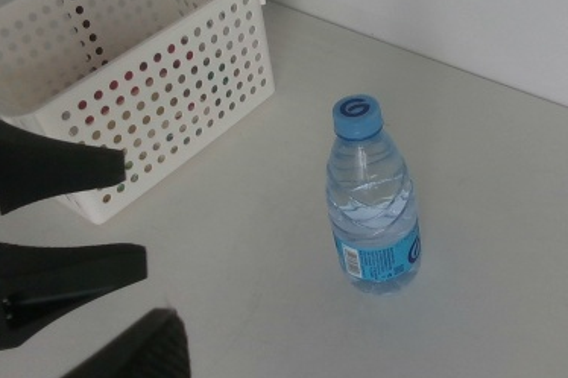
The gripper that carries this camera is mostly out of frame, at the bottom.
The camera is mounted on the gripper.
- How far should I advance the hand so its fingertips are level with the bottle in inches? No need to be exact.
- 13 inches.
